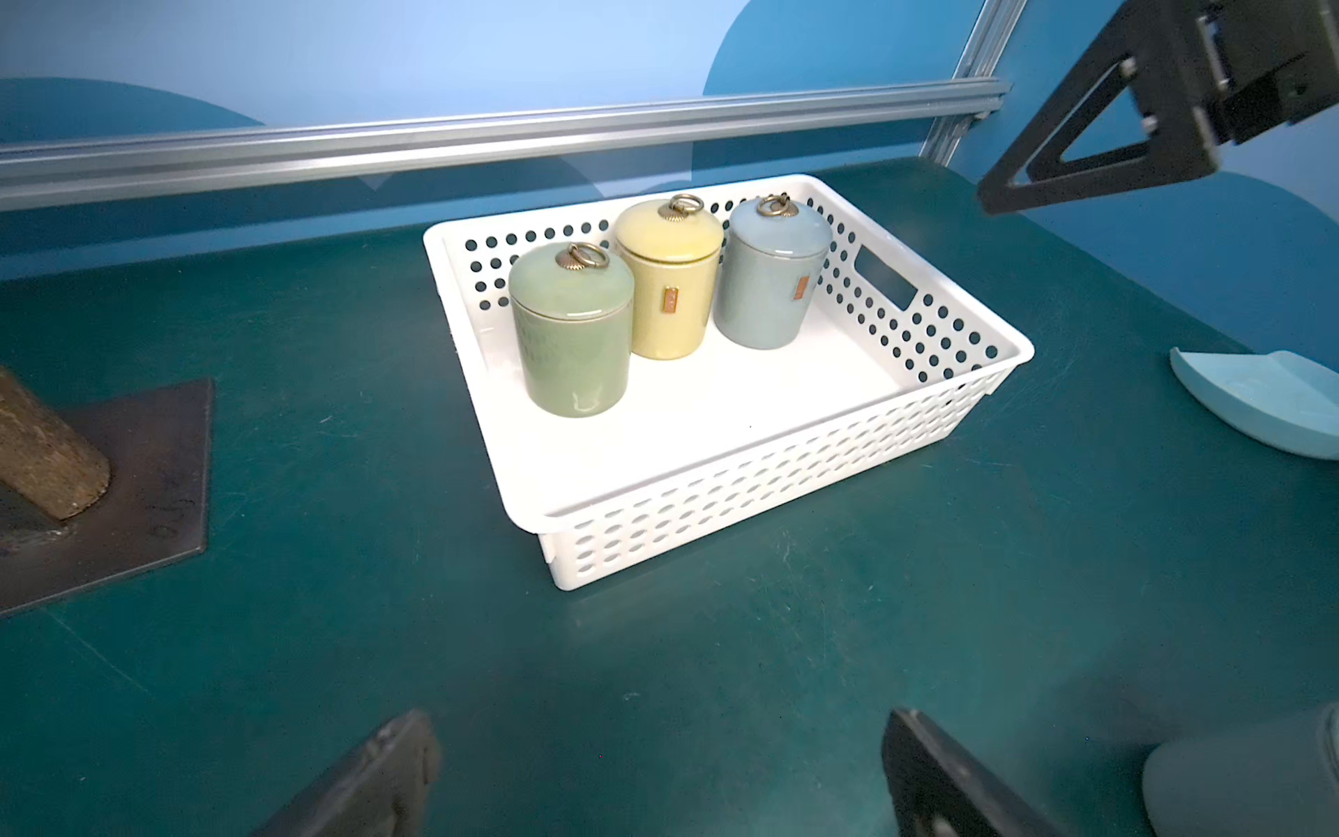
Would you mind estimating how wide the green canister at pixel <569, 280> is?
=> ~2.9 inches
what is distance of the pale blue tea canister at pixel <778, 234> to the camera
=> ~13.4 inches
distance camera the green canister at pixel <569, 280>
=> ~11.0 inches
